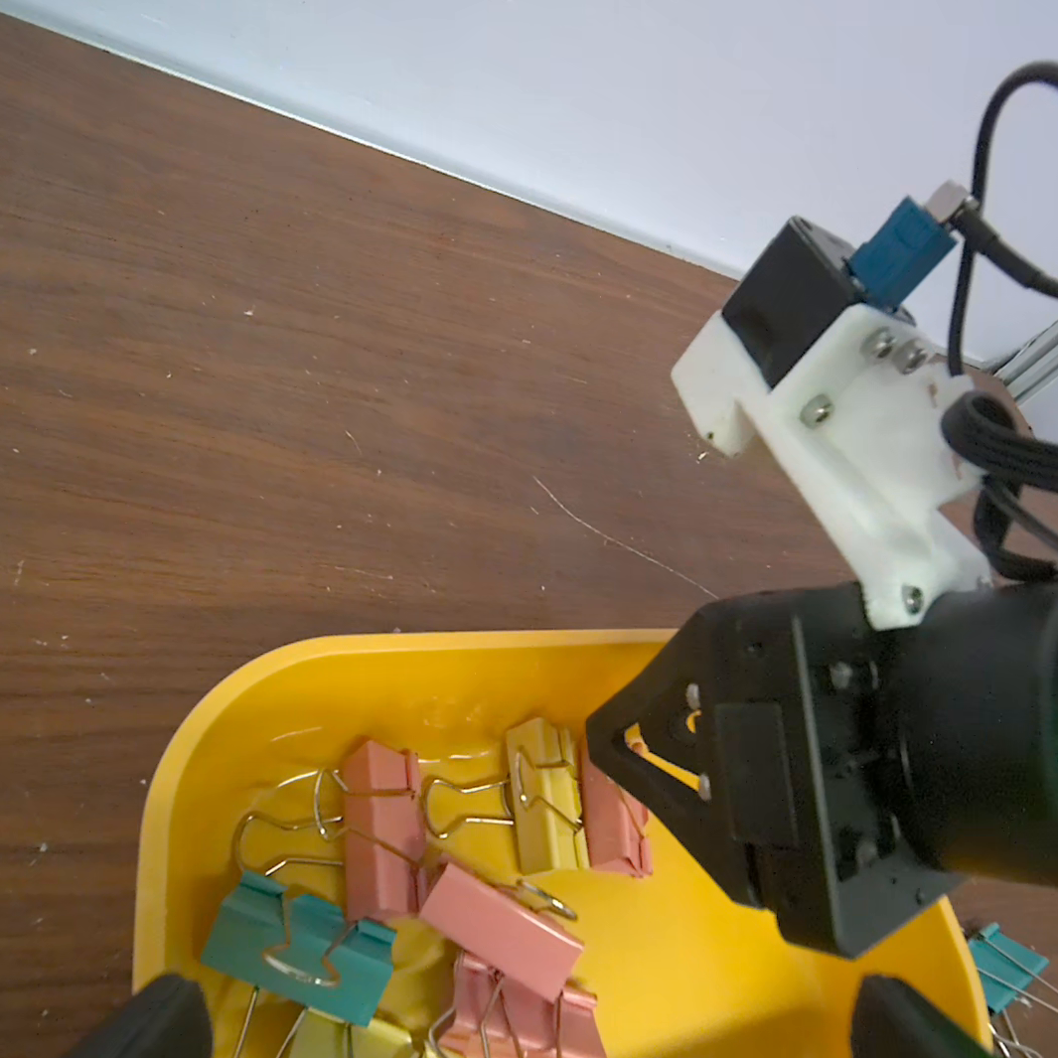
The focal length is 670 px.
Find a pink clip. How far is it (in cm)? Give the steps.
Pixel: (469, 912)
Opposite edges: (430, 889), (569, 973)
Apparent span = sqrt((569 - 430)^2 + (973 - 889)^2) = 162 px
Actual span: about 5.0 cm
Distance = focal length * actual span / apparent span = 670 * 5.0 / 162 = 20.7 cm
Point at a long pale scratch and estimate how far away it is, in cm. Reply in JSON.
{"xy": [534, 477], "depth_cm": 34.6}
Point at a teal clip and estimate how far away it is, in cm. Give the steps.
Pixel: (283, 941)
Opposite edges: (219, 914), (387, 981)
Apparent span = sqrt((387 - 219)^2 + (981 - 914)^2) = 181 px
Actual span: about 5.1 cm
Distance = focal length * actual span / apparent span = 670 * 5.1 / 181 = 18.9 cm
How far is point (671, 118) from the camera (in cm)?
44.7
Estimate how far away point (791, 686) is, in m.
0.131
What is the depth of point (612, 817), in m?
0.242
